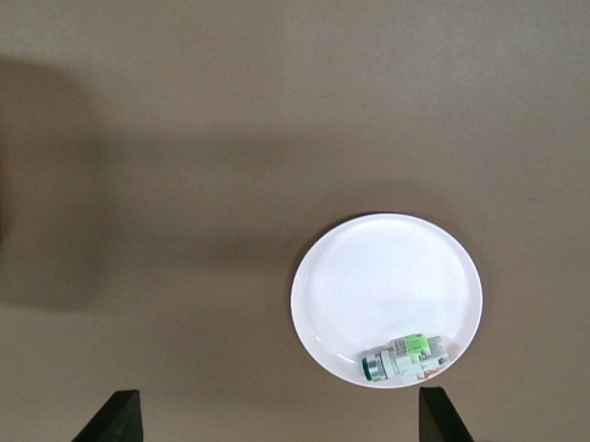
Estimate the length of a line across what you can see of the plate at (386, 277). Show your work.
Actual span ≈ 18.4 cm
Edge pixels: (291, 300), (481, 300)
Span in pixels = 481 - 291 = 190 px
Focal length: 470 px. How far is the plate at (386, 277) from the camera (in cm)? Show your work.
Distance = focal length × actual span / span in pixels = 470 × 18.4 / 190 = 45.5 cm
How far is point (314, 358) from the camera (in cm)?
47.8
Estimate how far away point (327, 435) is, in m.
0.525
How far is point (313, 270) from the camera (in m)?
0.466
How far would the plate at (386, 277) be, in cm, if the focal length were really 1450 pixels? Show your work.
Distance = focal length × actual span / span in pixels = 1450 × 18.4 / 190 = 140.4 cm
